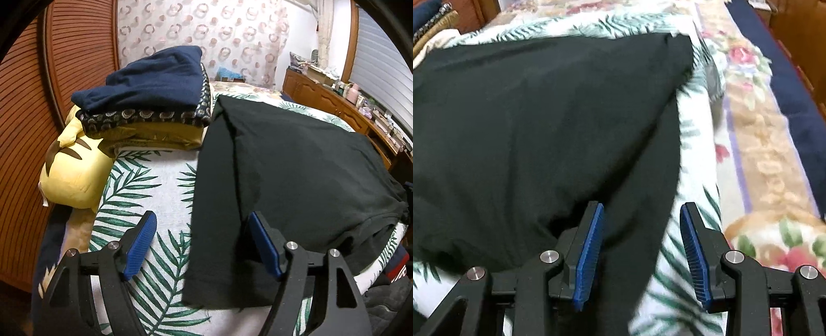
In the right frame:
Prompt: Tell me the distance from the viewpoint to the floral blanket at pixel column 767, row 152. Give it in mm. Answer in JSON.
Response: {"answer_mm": 507}

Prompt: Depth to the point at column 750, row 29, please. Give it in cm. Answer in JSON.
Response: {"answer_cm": 89.0}

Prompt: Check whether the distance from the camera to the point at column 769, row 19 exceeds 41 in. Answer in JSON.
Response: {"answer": true}

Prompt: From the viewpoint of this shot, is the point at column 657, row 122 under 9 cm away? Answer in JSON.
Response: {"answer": false}

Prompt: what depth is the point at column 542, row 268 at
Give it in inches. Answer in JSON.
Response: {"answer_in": 2.8}

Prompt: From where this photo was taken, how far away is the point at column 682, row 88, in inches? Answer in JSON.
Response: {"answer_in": 9.5}

